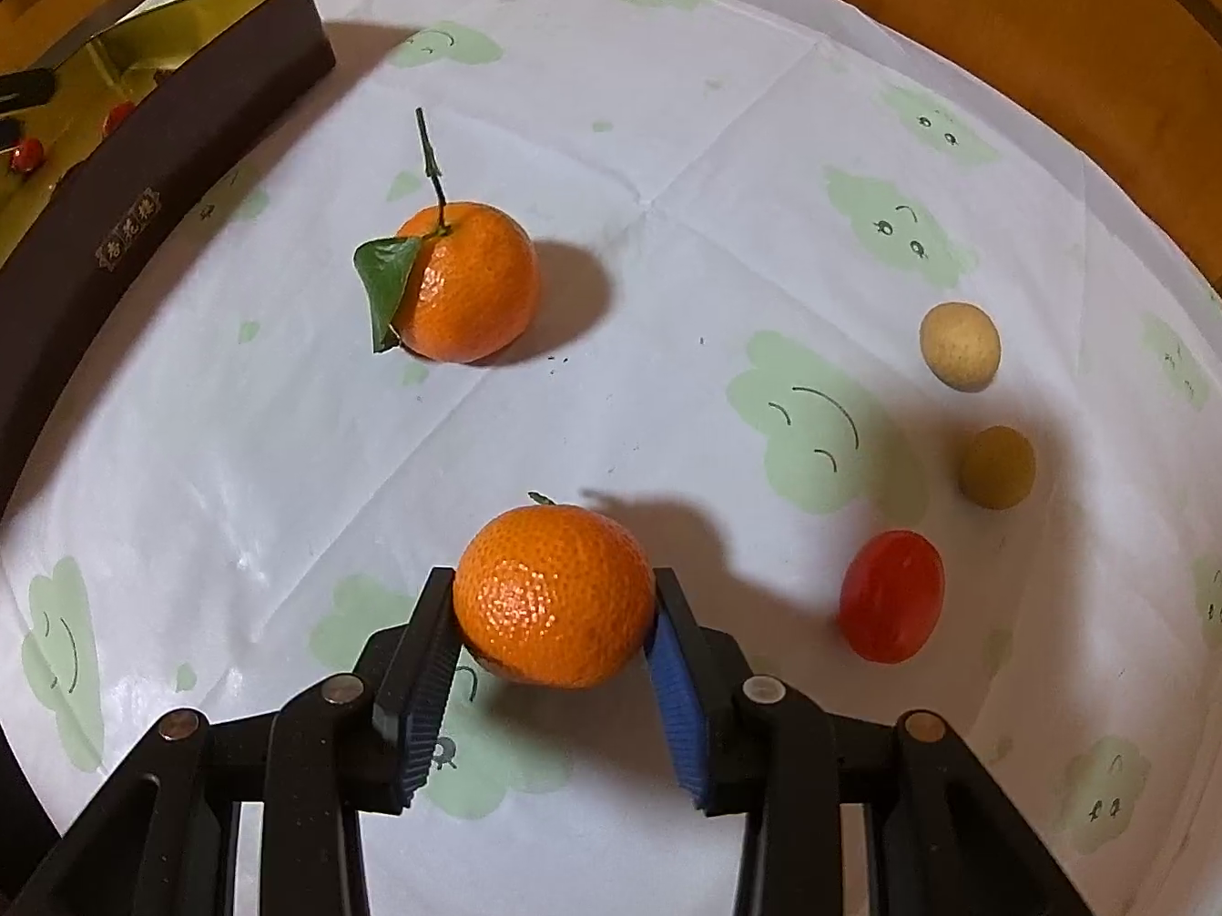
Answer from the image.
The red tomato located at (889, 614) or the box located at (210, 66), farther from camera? The box is the farther one.
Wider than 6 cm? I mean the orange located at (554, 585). No.
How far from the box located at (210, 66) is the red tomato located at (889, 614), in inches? Roughly 11.0 in in a straight line.
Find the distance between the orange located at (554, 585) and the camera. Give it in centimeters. It's roughly 9.8 cm from the lens.
